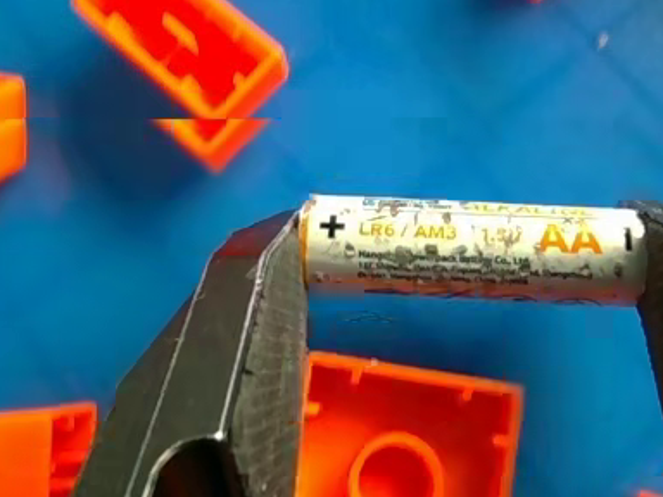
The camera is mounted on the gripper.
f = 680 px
Lengthwise, the silver-grey AA battery at (472, 252) comes in at around 47mm.
The estimated depth of the silver-grey AA battery at (472, 252) from the camera is 94mm.
The breadth of the silver-grey AA battery at (472, 252) is about 13mm.
